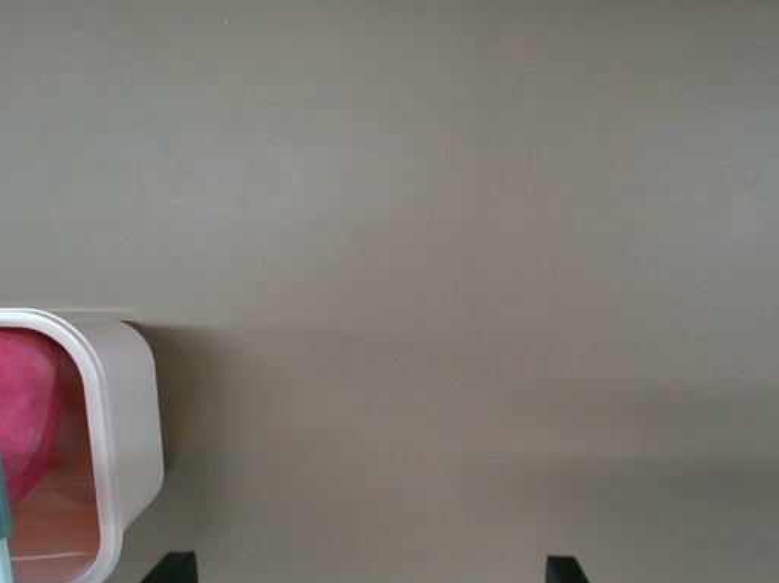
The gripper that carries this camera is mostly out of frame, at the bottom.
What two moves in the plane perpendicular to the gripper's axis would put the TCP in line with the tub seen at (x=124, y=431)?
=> To line the gripper up with the tub seen at (x=124, y=431) in its own frame, it should move 22.7 centimeters to the left and 3.9 centimeters down.
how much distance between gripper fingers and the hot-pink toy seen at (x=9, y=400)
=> The separation between the fingertips and the hot-pink toy seen at (x=9, y=400) measures 41.6 centimeters.
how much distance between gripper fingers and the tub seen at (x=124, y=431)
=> The separation between the fingertips and the tub seen at (x=124, y=431) measures 39.4 centimeters.
